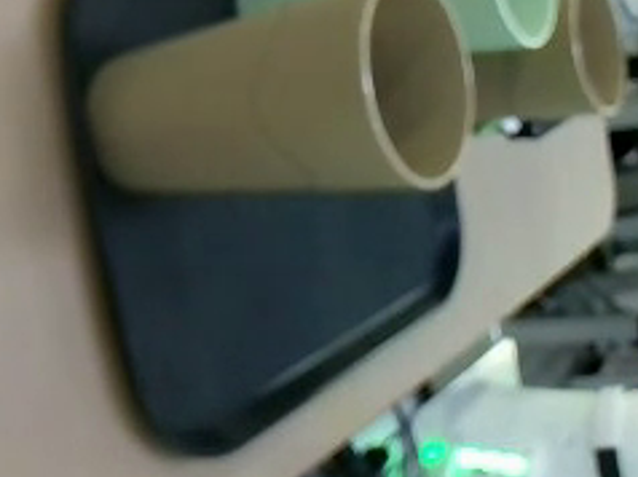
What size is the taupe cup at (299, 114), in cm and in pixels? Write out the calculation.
Real span: about 16.7 cm
Opposite edges: (110, 175), (467, 61)
Span in the image = sqrt((467 - 110)^2 + (175 - 61)^2) = 375 px
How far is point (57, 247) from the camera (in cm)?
41.5
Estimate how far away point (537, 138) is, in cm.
89.4
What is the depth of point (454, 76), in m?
0.412
